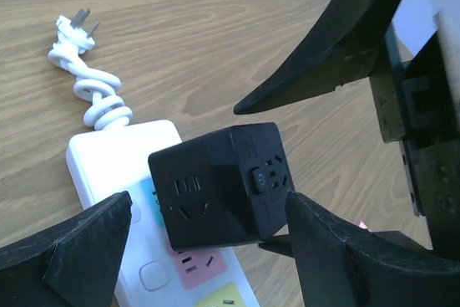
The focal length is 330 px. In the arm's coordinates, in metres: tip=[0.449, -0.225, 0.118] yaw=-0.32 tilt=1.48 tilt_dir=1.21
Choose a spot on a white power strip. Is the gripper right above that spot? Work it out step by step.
White power strip: at (188, 304)
Going straight down, the gripper lands at: (179, 227)
Gap right in the image ~ 0.020 m
Gap up in the image ~ -0.031 m
Image right, in the arm's axes = (cos(yaw), sin(yaw)) = (cos(-0.32), sin(-0.32)) = (0.949, -0.315)
Image up, in the arm's axes = (-sin(yaw), cos(yaw)) = (0.315, 0.949)
Move = gap right * image right + gap up * image up = 0.020 * (0.949, -0.315) + (-0.031) * (0.315, 0.949) = (0.009, -0.036) m
Goal = tip + move = (0.449, -0.225) + (0.009, -0.036) = (0.458, -0.261) m
Distance to move = sqrt(0.009**2 + (-0.036)**2) = 0.037 m
Lined up (within 0.02 m)? 0.037 >= 0.02, so no
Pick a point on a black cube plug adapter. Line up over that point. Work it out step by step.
Black cube plug adapter: at (223, 182)
Going straight down, the gripper lands at: (179, 227)
Gap right in the image ~ 0.010 m
Gap up in the image ~ 0.014 m
Image right, in the arm's axes = (cos(yaw), sin(yaw)) = (cos(-0.32), sin(-0.32)) = (0.949, -0.315)
Image up, in the arm's axes = (-sin(yaw), cos(yaw)) = (0.315, 0.949)
Move = gap right * image right + gap up * image up = 0.010 * (0.949, -0.315) + 0.014 * (0.315, 0.949) = (0.014, 0.010) m
Goal = tip + move = (0.449, -0.225) + (0.014, 0.010) = (0.463, -0.215) m
Distance to move = sqrt(0.014**2 + 0.010**2) = 0.017 m
Lined up already (within 0.02 m)? 0.017 < 0.02, so yes
